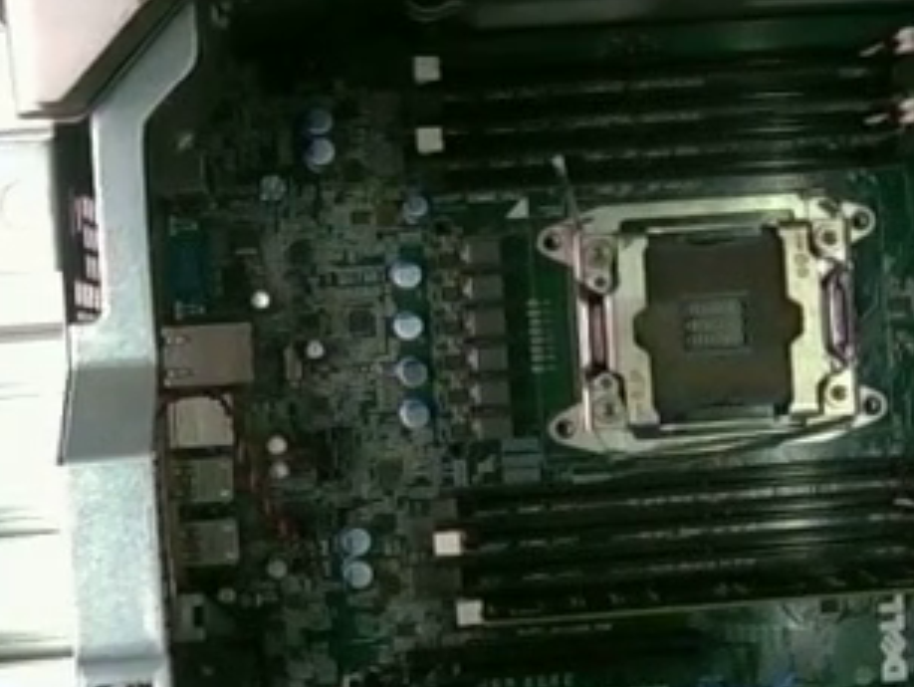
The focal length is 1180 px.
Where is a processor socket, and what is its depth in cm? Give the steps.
Location: (712, 300)
Opposite edges: (577, 332), (851, 315)
Apparent size = sqrt((851 - 577)^2 + (332 - 315)^2) = 275 px
Actual size: about 8.3 cm
Distance = focal length * actual size / apparent size = 1180 * 8.3 / 275 = 35.6 cm
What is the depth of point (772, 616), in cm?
35.4
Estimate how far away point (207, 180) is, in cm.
34.7
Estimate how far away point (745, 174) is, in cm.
35.1
